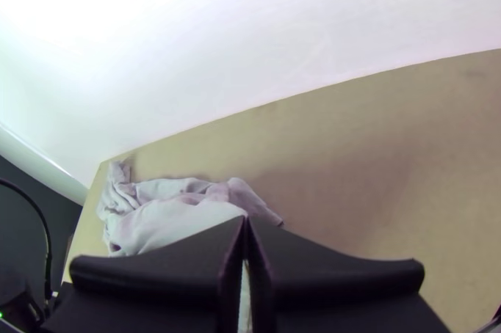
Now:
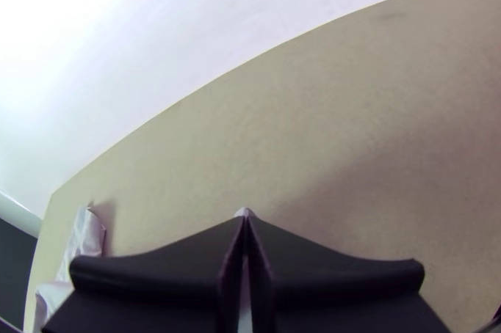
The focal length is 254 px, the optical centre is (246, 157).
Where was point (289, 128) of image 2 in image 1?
[393, 161]
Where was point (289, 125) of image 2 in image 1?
[393, 159]
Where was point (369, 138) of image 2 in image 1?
[451, 185]
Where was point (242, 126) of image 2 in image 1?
[351, 148]
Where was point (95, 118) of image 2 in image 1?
[176, 101]
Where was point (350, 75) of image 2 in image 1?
[441, 125]
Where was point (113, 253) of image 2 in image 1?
hidden
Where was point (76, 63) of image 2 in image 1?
[168, 47]
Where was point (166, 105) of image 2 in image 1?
[258, 102]
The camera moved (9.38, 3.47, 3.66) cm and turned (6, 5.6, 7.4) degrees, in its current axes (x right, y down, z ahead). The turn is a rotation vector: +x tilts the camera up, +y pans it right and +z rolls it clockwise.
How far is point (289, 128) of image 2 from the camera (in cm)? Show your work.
Same point in image 1: (393, 161)
Lens distortion: too large to triangulate
Depth by eye ≈ 20.3 cm
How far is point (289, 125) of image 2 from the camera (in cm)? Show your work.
Same point in image 1: (393, 159)
Lens distortion: too large to triangulate
Depth by eye ≈ 20.5 cm
